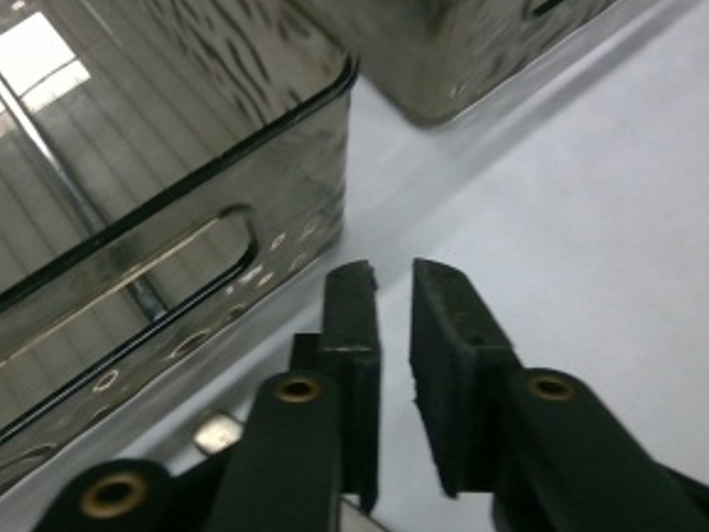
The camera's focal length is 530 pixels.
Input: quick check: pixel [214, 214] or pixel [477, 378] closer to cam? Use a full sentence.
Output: Between pixel [214, 214] and pixel [477, 378], the one that comes first in depth is pixel [477, 378].
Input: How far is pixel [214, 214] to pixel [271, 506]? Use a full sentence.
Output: The distance of pixel [214, 214] from pixel [271, 506] is about 70 millimetres.
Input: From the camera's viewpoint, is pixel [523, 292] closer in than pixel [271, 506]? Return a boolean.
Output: False
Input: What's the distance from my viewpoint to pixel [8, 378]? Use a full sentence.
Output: The distance between the lens and pixel [8, 378] is 155 millimetres.
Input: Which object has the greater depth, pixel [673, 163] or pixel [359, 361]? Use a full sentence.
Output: As for pixel [673, 163] and pixel [359, 361], the farther away is pixel [673, 163].
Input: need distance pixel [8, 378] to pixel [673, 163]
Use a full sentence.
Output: A string stretched from pixel [8, 378] to pixel [673, 163] would measure 230 millimetres.
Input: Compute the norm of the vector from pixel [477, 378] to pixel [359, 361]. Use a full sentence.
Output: As the crow flies, pixel [477, 378] to pixel [359, 361] is 17 millimetres.
